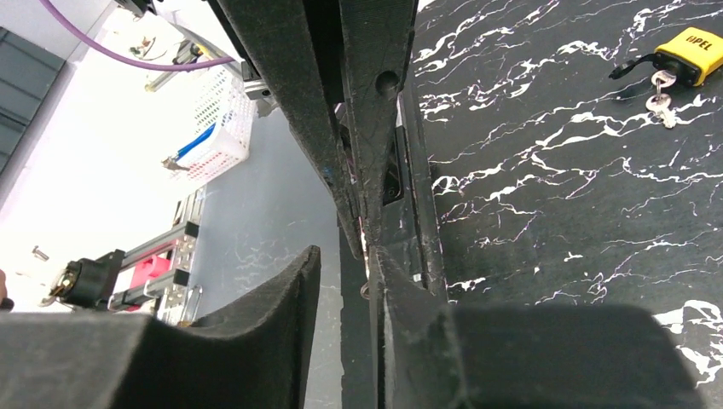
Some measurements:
To get the lock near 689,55 more centred, should the arm rotate the camera a bit right?
Yes.
Would lifting the lock straight up in the picture leave it on the left side of the image?
No.
Which side of the frame should the arm head for if it wants to avoid the key near 658,102: left or right?
Left.
If the camera rolled a half turn around its lens axis, which side of the image would the key near 658,102 be on, right or left?
Left.
